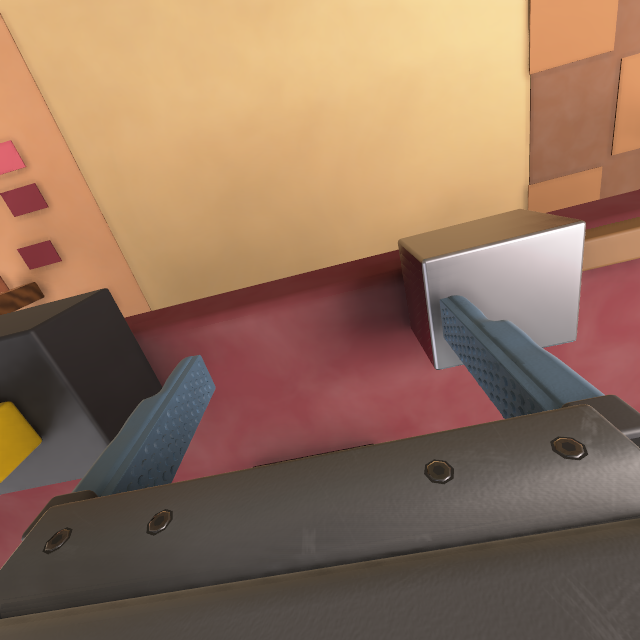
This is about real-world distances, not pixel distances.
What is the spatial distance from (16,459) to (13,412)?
2.2cm

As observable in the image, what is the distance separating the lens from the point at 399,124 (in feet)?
2.585

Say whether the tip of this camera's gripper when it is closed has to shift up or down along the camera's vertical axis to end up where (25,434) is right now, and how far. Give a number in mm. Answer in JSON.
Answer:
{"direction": "down", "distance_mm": 45}

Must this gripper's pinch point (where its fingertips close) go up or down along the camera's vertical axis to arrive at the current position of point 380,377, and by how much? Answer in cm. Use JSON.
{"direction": "down", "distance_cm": 2.8}

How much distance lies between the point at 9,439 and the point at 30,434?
0.39 inches

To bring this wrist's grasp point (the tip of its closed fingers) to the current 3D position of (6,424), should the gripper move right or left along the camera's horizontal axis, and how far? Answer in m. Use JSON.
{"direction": "left", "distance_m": 0.150}

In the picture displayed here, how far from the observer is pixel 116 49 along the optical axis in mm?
725

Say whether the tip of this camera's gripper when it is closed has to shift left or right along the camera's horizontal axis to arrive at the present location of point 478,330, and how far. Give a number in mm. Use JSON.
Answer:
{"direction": "right", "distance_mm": 54}

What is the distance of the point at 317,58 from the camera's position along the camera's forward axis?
0.734 m

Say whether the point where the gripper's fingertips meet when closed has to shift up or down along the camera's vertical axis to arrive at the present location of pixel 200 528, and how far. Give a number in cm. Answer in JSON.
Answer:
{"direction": "down", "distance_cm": 2.4}

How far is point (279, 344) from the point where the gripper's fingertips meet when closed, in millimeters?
71

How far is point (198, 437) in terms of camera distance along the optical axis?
0.822 ft

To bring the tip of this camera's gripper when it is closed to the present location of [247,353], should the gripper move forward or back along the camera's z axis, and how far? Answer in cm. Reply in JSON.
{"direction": "forward", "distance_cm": 6.8}

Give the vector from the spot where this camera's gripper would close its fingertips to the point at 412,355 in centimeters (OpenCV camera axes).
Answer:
(6.2, 1.2, 6.9)

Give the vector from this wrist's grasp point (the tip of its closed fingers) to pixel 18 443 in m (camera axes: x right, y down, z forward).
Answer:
(-0.147, 0.048, 0.007)

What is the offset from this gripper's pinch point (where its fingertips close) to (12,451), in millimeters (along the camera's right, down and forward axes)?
(-147, 51, 3)

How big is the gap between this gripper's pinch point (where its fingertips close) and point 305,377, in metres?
0.082

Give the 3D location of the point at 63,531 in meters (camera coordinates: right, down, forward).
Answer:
(-0.049, 0.040, 0.063)

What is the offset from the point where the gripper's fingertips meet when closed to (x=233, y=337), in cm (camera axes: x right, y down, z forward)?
(-5.7, 0.0, 6.3)
